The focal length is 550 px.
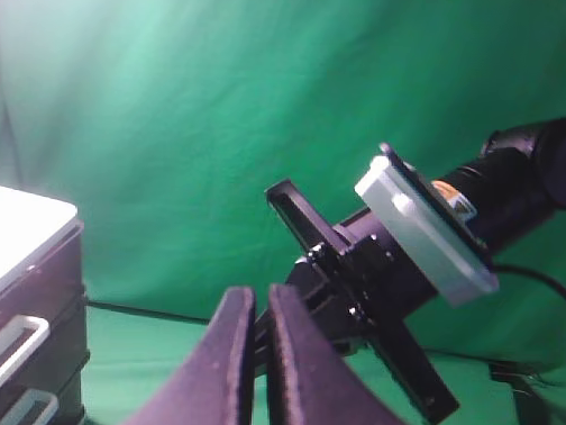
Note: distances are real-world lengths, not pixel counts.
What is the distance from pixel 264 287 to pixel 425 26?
423 millimetres

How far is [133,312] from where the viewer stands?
2.920ft

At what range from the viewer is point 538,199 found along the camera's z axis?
0.343 meters

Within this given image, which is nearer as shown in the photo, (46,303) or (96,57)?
(46,303)

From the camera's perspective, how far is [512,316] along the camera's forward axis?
78.1 centimetres

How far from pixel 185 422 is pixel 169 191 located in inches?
27.86

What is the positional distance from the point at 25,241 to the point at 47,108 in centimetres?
28.0

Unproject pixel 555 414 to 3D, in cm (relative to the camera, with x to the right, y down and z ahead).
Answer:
(37.2, 27.5, 80.1)

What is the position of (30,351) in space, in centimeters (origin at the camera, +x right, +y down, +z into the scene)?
(-21.4, 11.7, 46.9)

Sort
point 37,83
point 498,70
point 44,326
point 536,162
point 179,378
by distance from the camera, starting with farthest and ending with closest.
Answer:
point 37,83, point 498,70, point 44,326, point 536,162, point 179,378

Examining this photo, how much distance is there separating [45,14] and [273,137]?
1.062ft

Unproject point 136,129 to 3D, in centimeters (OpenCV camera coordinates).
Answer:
(-19.4, -10.9, 72.0)

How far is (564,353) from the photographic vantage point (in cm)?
78.1

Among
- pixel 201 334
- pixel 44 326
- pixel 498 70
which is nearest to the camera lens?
pixel 44 326

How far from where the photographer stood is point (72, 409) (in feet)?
2.148

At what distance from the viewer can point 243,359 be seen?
0.088 meters

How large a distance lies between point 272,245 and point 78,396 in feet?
1.008

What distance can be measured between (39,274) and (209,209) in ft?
0.901

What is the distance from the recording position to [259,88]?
2.150 ft

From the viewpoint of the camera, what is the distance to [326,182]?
0.706 m

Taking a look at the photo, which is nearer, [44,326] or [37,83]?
[44,326]

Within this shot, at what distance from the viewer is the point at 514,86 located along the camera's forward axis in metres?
0.601
